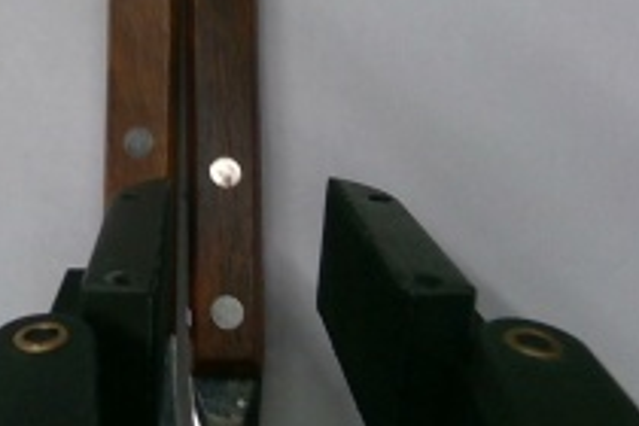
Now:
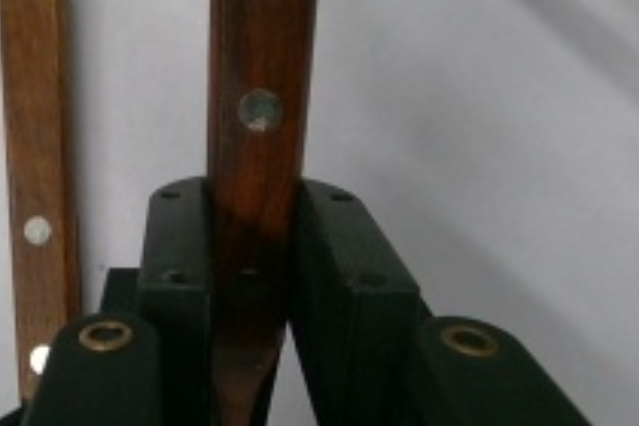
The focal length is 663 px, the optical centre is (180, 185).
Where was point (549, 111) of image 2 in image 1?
out of view
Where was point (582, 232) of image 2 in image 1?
out of view
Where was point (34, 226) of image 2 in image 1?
[141, 132]
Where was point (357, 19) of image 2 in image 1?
out of view
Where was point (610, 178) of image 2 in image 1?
out of view
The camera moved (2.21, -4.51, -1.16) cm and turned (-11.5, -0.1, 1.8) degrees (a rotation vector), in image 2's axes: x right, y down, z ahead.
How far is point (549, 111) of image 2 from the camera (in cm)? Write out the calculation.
Match in image 1: out of view, so can't triangulate
Estimated depth: about 14.1 cm
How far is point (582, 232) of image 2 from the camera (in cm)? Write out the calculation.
Match in image 1: out of view, so can't triangulate
Estimated depth: about 13.6 cm
